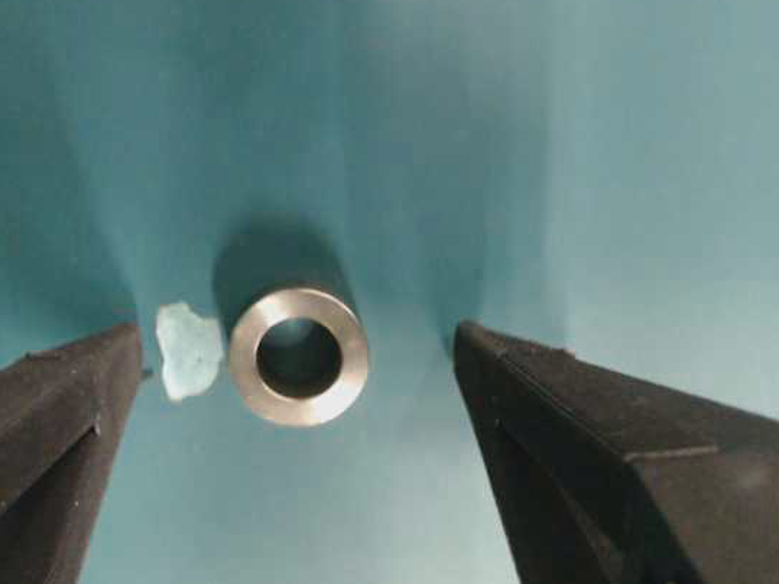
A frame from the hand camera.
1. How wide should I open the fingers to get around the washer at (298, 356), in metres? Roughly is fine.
roughly 0.02 m
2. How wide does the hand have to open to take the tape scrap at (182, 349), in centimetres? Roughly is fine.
roughly 1 cm
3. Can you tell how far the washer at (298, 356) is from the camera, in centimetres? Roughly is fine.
roughly 15 cm
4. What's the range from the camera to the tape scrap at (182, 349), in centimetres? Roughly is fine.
roughly 15 cm
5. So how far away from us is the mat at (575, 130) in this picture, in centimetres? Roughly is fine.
roughly 14 cm
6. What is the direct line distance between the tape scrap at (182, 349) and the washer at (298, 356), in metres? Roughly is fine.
roughly 0.02 m
